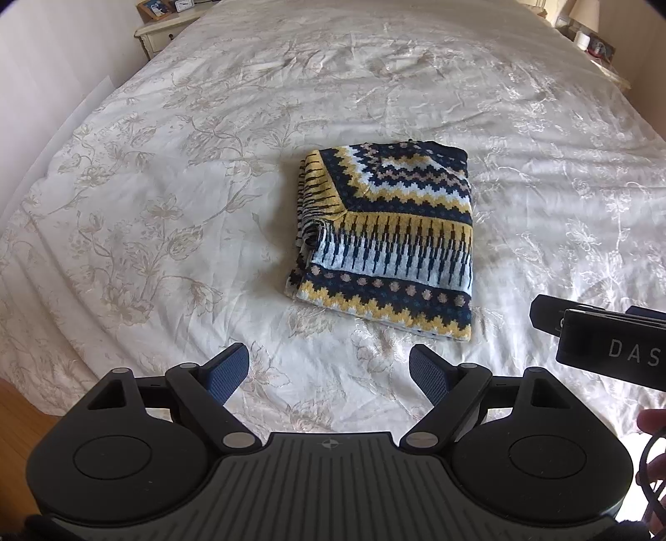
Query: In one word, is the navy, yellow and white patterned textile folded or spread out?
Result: Folded
Query: The white floral bedspread at column 166, row 175 vs the small knitted jumper at column 389, row 241: is the first one nearer the camera? Return JSON.
Result: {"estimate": false}
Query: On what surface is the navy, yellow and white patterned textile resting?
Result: A bed with a pale floral cover
Query: Where along the depth axis is the spot at column 264, row 365, counting from the camera? Report lengths in cm. Return JSON.
Result: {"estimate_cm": 31.1}
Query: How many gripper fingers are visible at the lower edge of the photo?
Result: Two
